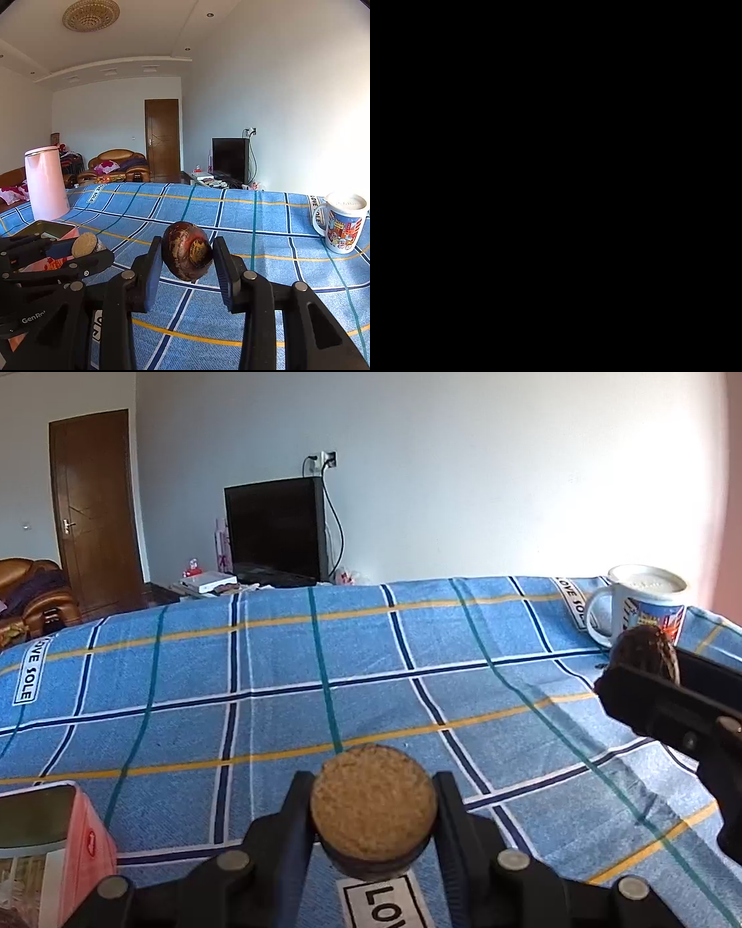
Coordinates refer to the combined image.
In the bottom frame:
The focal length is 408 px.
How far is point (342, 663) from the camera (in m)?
0.36
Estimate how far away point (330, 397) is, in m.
1.41
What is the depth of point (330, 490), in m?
1.61
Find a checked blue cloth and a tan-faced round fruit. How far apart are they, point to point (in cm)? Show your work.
Checked blue cloth: pixel (264, 732), depth ≈ 29.0 cm
Tan-faced round fruit: pixel (374, 808), depth ≈ 9.9 cm
Difference in the image plane ≈ 8.0 cm
Depth difference = 29.0 − 9.9 = 19.1 cm
Straight-line distance = √(difference in the image plane² + depth difference²) = √(8.0² + 19.1²) = 20.7 cm
